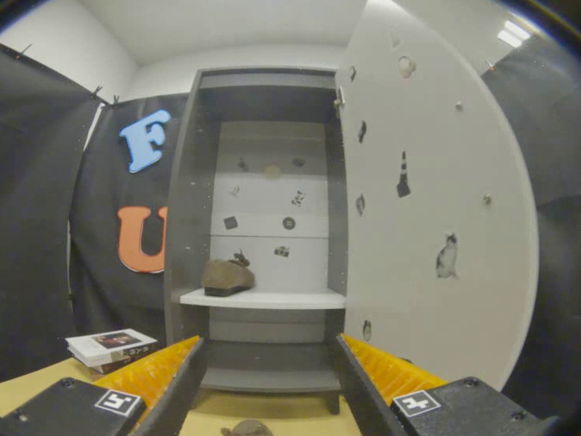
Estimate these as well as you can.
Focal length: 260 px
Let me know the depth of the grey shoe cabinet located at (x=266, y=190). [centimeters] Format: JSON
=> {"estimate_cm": 77.8}
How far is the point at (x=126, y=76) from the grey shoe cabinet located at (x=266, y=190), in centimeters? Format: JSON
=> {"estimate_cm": 211.2}
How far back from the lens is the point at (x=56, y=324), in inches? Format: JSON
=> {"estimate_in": 25.9}
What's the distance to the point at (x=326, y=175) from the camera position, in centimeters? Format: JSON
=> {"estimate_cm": 80.1}
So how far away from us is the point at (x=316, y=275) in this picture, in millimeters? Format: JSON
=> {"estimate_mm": 729}
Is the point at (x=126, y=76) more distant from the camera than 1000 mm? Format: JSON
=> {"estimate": true}
